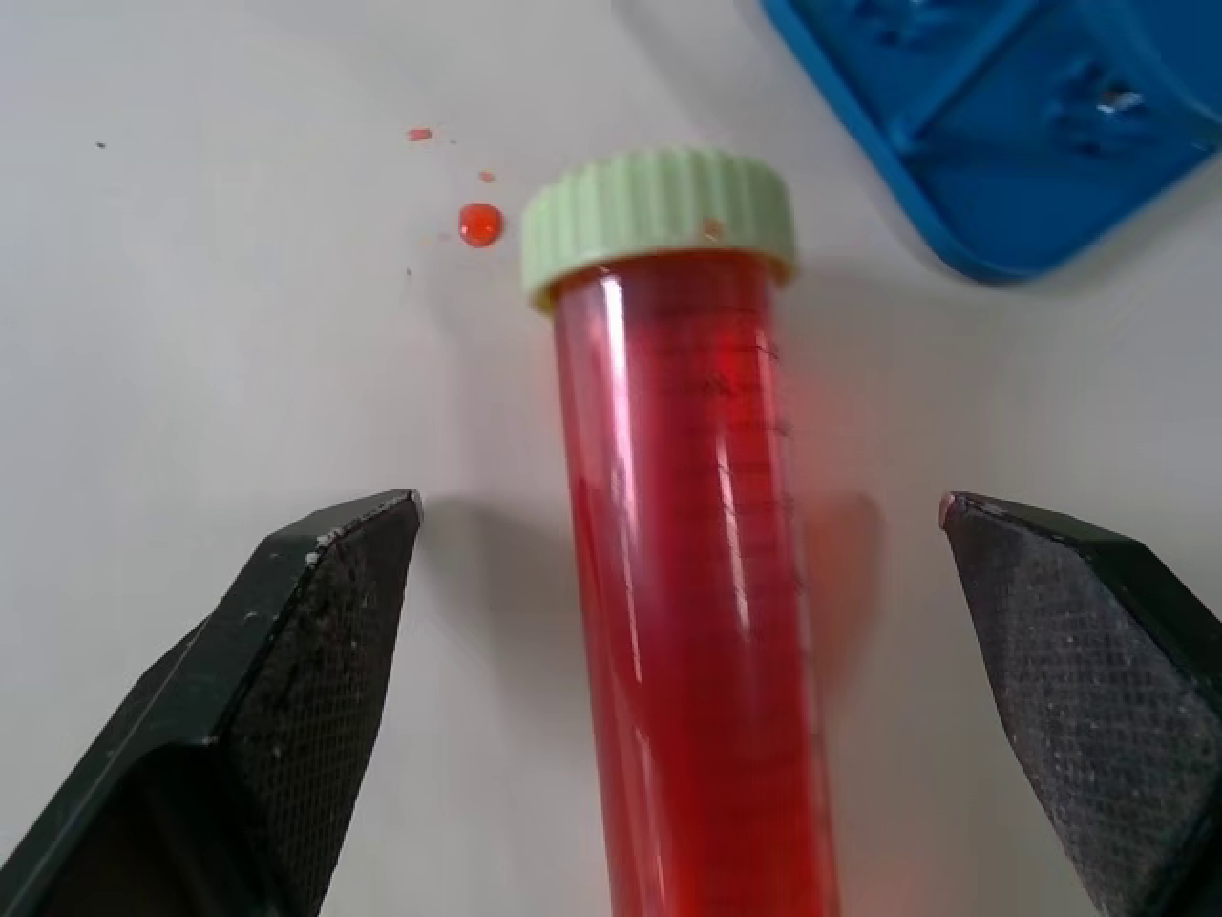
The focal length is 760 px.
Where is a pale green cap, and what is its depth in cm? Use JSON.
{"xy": [657, 220], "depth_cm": 8.7}
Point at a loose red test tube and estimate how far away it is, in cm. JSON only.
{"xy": [695, 629], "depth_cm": 8.7}
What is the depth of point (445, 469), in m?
0.108
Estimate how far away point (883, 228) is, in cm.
12.2
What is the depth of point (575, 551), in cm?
9.8
